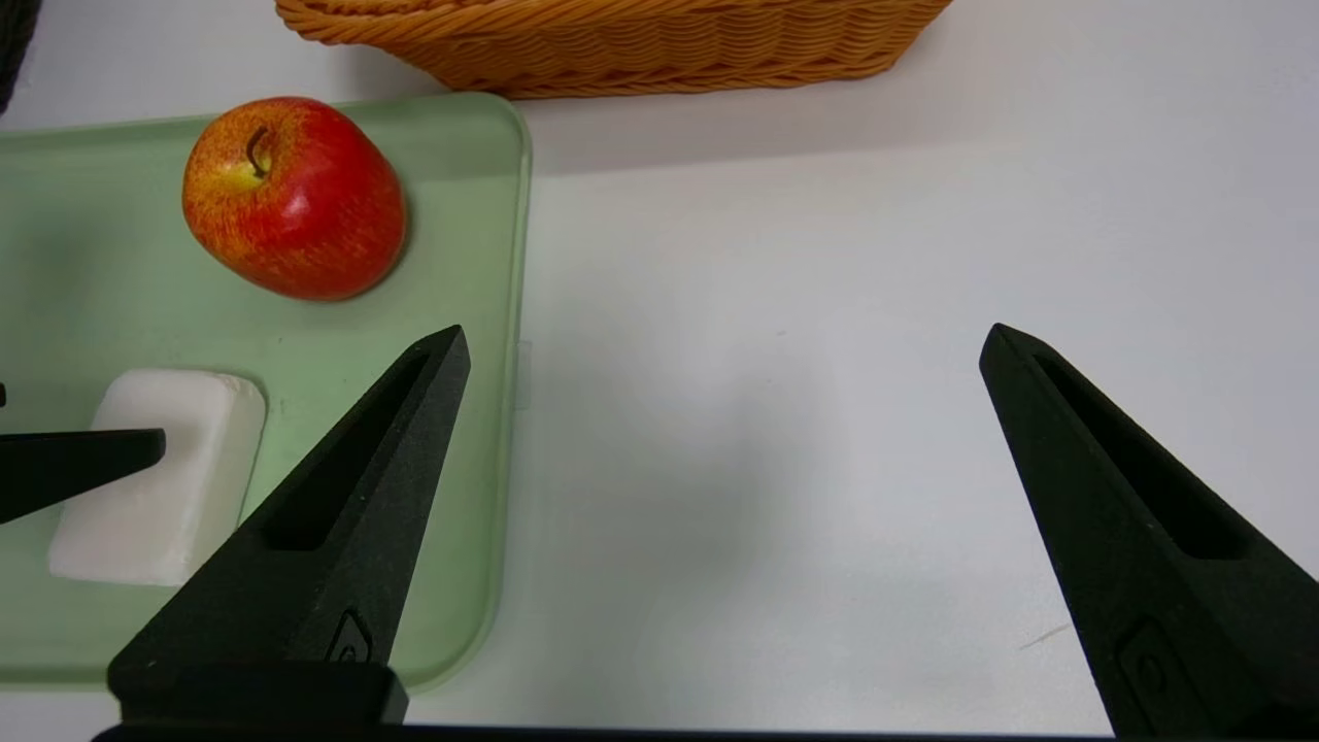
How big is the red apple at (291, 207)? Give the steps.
Actual size ≈ 7.4 cm
Endpoints: (242, 277), (353, 122)
Size in pixels = √((353 - 242)² + (277 - 122)²) = 191 px
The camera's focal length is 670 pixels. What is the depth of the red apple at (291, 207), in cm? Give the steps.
Depth = focal length × actual size / size in pixels = 670 × 7.4 / 191 = 26.0 cm
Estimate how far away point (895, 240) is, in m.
0.286
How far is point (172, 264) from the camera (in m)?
0.326
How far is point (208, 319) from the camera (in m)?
0.313
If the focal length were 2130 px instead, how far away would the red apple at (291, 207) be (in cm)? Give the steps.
Depth = focal length × actual size / size in pixels = 2130 × 7.4 / 191 = 82.5 cm
